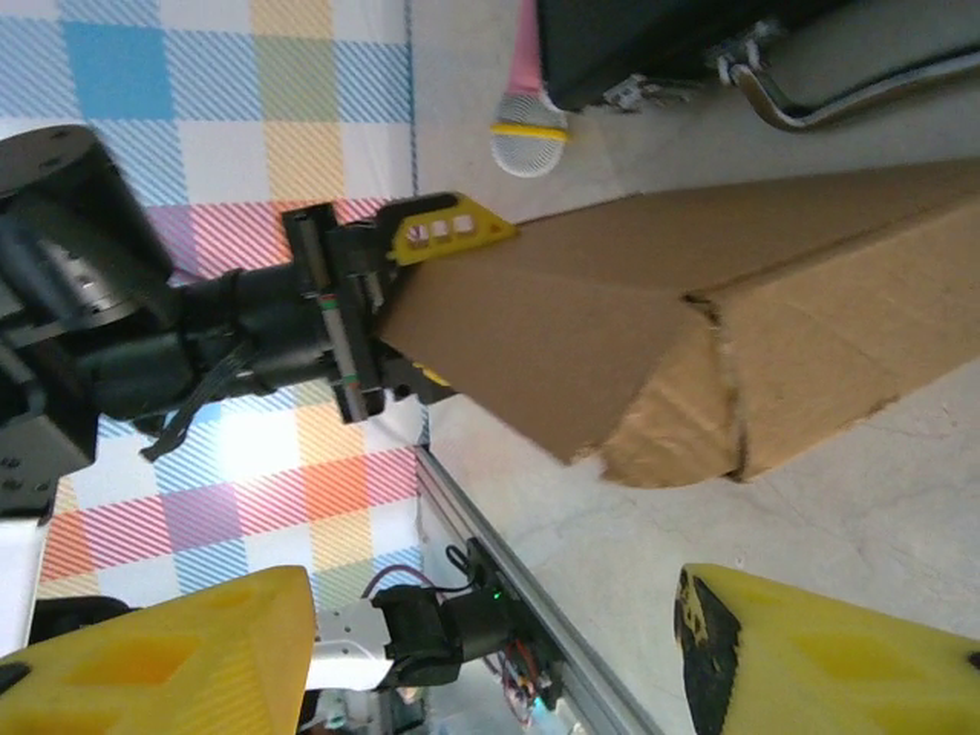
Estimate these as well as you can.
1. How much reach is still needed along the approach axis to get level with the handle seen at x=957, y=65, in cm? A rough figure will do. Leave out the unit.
14
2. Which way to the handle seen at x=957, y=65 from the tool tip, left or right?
right
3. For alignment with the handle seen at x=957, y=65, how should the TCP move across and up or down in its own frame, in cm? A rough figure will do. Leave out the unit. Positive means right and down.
(+14, -8)
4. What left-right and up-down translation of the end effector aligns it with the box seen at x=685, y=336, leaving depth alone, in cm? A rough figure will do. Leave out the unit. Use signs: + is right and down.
(+4, -3)
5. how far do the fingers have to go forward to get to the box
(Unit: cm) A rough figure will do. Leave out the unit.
4
